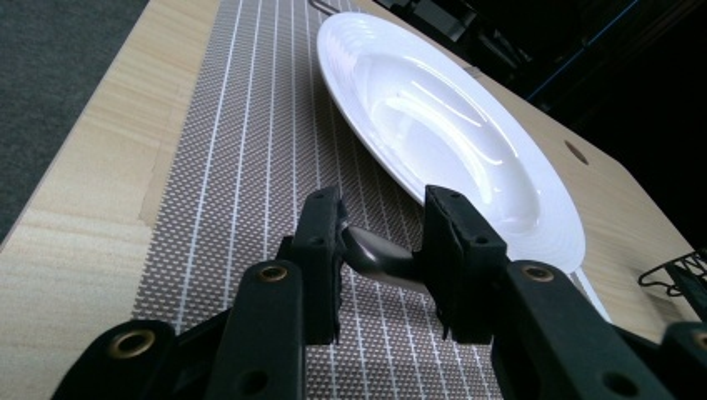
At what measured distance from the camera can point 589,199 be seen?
0.43 meters

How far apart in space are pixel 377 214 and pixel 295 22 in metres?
0.17

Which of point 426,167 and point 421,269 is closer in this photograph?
point 421,269

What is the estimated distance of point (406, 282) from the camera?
96mm

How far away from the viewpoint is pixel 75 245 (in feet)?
0.34

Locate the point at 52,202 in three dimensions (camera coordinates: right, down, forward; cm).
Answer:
(-8.9, 0.1, 10.6)

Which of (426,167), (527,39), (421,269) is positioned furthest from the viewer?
(527,39)

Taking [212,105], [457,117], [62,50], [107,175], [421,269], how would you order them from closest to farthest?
[421,269], [107,175], [212,105], [457,117], [62,50]

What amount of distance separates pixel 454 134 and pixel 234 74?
175 millimetres

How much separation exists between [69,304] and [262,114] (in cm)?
11.9

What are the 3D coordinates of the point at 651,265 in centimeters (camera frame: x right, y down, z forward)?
(33.4, 7.3, 40.2)

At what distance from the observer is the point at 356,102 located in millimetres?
184

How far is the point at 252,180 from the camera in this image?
154mm

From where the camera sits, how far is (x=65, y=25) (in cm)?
97.6

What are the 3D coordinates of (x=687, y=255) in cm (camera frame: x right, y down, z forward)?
(30.4, 5.0, 32.7)

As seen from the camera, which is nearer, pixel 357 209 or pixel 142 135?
pixel 142 135

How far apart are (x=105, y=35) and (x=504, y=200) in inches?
48.26

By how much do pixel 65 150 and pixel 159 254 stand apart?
0.05m

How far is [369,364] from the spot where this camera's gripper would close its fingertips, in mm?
56

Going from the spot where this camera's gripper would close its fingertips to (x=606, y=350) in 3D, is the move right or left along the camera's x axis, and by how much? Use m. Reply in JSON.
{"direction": "right", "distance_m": 0.027}

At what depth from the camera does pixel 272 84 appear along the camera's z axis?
8.05 inches

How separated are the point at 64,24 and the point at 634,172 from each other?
1.97 meters

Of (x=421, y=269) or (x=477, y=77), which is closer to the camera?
(x=421, y=269)

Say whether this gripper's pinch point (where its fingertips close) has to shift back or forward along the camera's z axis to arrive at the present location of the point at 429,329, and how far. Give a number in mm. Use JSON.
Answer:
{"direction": "forward", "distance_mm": 45}

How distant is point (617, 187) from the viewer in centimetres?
55.8

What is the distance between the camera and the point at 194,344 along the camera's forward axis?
0.06 meters

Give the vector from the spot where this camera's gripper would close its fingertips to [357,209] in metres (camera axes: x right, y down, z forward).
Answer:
(-0.008, -0.003, 0.067)
